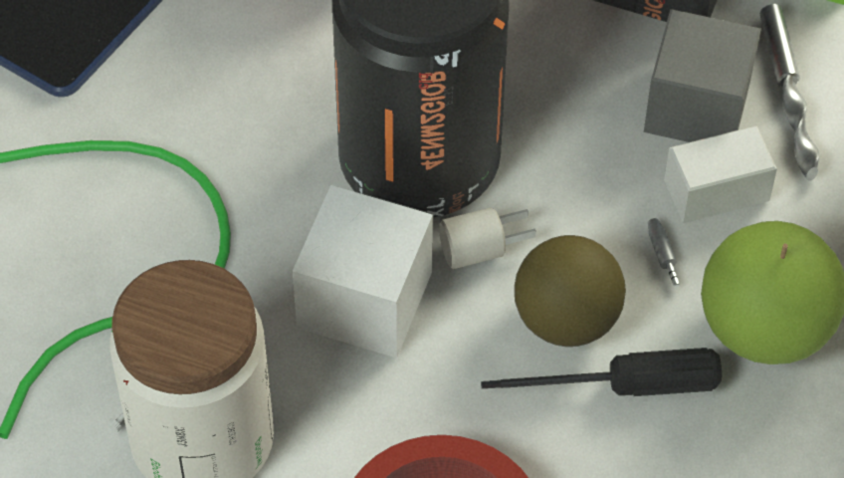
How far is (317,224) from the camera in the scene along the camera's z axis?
1177 millimetres

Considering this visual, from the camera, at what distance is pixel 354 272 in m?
1.162

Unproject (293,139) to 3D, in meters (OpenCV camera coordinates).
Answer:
(-0.070, -0.054, 1.273)

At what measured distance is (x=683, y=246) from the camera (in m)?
1.237

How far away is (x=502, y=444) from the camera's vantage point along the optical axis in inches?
46.12

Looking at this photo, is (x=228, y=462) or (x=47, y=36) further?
(x=47, y=36)

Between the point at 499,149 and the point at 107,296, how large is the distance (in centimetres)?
22.0

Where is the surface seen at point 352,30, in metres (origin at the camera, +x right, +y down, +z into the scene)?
(-0.034, -0.102, 1.140)

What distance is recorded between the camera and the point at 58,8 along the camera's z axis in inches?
51.65

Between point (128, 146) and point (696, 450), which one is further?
point (128, 146)

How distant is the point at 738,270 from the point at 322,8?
1.009 feet

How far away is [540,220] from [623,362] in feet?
0.356

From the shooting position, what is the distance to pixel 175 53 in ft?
4.282

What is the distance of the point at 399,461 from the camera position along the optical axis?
1.139 m

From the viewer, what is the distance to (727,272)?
3.805 ft

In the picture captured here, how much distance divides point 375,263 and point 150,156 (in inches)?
6.69
